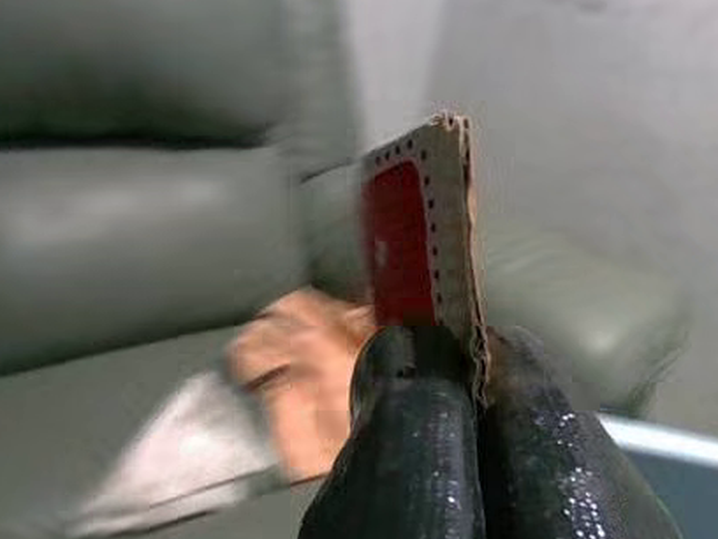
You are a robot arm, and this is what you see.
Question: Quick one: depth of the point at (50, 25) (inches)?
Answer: 33.4 inches

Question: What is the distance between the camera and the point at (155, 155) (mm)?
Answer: 936 millimeters

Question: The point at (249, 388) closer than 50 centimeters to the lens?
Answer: No

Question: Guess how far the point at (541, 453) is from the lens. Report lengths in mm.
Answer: 65 millimeters

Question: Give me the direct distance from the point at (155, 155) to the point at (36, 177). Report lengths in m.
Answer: 0.142 meters

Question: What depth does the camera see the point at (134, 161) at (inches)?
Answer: 36.2 inches

